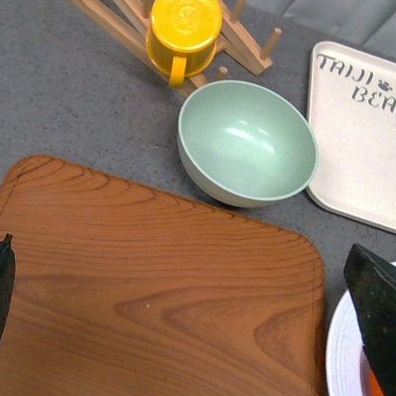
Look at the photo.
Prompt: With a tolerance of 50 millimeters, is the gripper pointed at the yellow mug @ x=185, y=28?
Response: Yes

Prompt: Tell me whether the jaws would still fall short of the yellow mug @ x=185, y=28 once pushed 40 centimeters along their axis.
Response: No

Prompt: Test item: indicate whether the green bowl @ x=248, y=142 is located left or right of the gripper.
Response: To center on the green bowl @ x=248, y=142, the arm must translate right.

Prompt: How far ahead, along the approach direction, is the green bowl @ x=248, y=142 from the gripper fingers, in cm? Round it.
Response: The fingertips would draw level with the green bowl @ x=248, y=142 after a forward move of 31 centimeters.

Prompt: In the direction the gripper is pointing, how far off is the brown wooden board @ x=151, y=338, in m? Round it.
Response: Only counting the approach direction, the brown wooden board @ x=151, y=338 is forward of the fingertip plane by 0.13 meters.

